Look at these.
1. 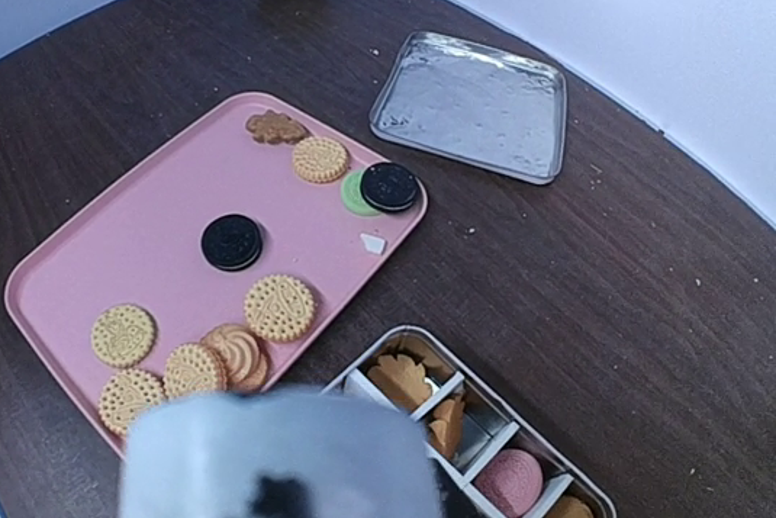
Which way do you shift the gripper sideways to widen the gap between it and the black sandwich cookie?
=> right
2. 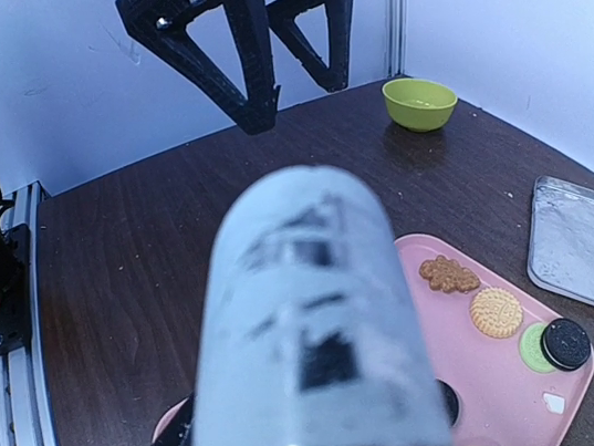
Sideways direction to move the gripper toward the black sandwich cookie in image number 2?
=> right
